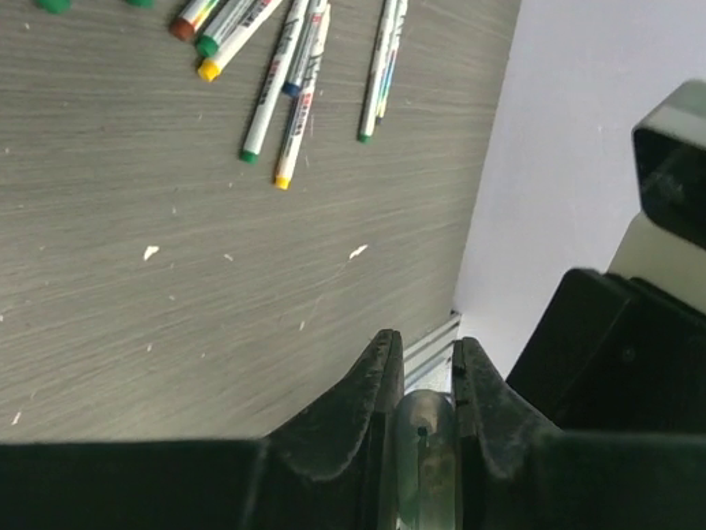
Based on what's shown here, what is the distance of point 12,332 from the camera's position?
0.304m

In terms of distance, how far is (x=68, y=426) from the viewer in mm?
350

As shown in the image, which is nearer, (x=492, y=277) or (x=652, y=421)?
(x=652, y=421)

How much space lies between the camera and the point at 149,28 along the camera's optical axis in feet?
1.019

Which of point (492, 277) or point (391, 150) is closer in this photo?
point (391, 150)

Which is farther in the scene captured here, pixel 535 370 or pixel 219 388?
pixel 219 388

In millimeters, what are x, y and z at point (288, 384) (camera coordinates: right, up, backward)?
(-54, -105, -531)

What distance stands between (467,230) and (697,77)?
331 mm

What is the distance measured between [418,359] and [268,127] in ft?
1.509

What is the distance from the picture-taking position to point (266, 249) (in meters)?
0.444

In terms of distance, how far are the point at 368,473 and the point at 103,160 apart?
0.281m

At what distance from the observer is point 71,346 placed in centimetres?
33.4

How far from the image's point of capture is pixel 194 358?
0.417 metres

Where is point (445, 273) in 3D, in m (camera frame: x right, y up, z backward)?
(0.124, -0.012, -0.770)

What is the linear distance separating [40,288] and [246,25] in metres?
0.179

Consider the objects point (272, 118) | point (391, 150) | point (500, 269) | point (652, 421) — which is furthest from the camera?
point (500, 269)

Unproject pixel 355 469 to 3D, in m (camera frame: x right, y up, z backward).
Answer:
(0.001, -0.023, -0.067)

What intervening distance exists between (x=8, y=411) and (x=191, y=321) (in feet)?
0.379

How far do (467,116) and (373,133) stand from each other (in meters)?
0.201

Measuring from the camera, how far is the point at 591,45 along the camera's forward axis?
2.227ft

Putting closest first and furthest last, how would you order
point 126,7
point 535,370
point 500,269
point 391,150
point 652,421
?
point 652,421, point 535,370, point 126,7, point 391,150, point 500,269

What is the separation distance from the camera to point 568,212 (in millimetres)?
734

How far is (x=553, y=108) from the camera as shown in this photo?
71.7 cm
